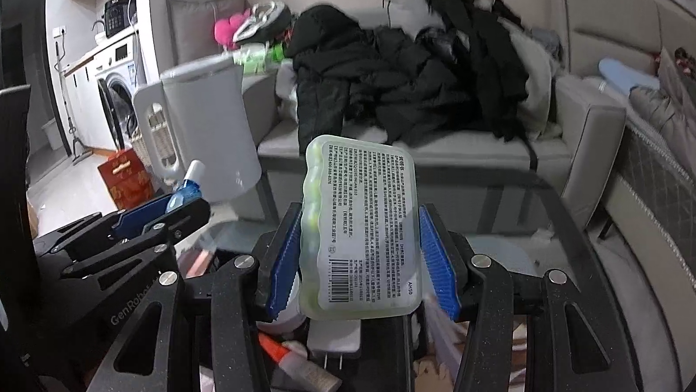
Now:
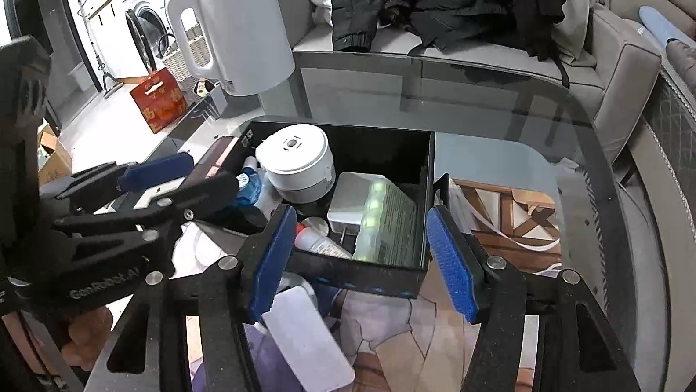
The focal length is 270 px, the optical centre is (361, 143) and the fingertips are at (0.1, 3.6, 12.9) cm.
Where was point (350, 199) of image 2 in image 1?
[327, 336]
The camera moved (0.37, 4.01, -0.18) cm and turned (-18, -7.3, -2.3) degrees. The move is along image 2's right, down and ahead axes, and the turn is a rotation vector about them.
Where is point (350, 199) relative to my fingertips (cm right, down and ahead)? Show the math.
Match in image 1: (327, 336)
Lens distortion: too large to triangulate
Depth by eye ≈ 23.0 cm
Right of the camera = (x - centre x) · depth / focal length = (350 - 361) · 23.0 / 270 = -0.9 cm
Down from the camera = (y - centre y) · depth / focal length = (199 - 143) · 23.0 / 270 = 4.8 cm
Offset = (right, down, depth) - fingertips = (-0.9, 4.8, 23.0) - (0.1, 3.6, 12.9) = (-1.0, 1.2, 10.1) cm
Between the fingers? no
